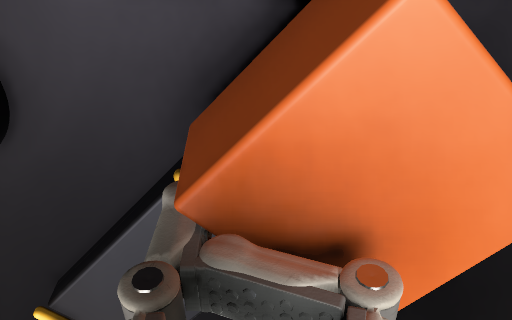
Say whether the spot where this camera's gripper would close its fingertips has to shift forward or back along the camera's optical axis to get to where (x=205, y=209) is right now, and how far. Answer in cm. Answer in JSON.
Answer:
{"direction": "back", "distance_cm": 1.8}

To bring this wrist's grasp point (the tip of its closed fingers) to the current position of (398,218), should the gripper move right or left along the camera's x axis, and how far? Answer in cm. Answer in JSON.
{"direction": "right", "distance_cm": 3.8}

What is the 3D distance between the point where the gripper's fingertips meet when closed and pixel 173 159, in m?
0.048

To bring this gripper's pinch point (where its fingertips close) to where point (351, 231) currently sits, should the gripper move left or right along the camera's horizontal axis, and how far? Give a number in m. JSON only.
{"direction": "right", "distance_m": 0.027}

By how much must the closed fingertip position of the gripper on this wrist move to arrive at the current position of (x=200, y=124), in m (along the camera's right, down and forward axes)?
(-0.011, -0.027, 0.004)

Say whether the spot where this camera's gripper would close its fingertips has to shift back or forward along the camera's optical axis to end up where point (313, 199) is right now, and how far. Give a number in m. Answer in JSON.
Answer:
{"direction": "back", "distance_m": 0.019}

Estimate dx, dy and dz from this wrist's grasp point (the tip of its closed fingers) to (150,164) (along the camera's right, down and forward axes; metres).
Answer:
(-0.033, -0.016, 0.038)

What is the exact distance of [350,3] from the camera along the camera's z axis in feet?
0.297

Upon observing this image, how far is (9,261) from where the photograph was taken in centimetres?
18.1

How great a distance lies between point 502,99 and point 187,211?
70 mm

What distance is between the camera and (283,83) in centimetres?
9.3

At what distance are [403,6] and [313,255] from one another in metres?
0.061

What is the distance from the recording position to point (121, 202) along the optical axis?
0.544 ft

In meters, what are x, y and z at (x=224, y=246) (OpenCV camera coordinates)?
(-0.007, 0.019, 0.099)

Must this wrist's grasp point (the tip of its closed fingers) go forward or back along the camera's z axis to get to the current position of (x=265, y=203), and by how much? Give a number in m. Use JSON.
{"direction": "back", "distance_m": 0.019}

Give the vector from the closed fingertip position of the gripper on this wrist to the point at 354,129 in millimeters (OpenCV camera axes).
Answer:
(25, -24, -29)

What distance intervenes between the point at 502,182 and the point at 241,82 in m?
0.067

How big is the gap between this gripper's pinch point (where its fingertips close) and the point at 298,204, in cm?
2.4

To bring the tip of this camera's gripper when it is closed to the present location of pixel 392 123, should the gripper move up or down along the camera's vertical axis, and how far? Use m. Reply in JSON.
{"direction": "up", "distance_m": 0.025}

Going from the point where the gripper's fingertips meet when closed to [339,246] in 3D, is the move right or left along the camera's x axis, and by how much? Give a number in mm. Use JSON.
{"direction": "right", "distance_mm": 25}
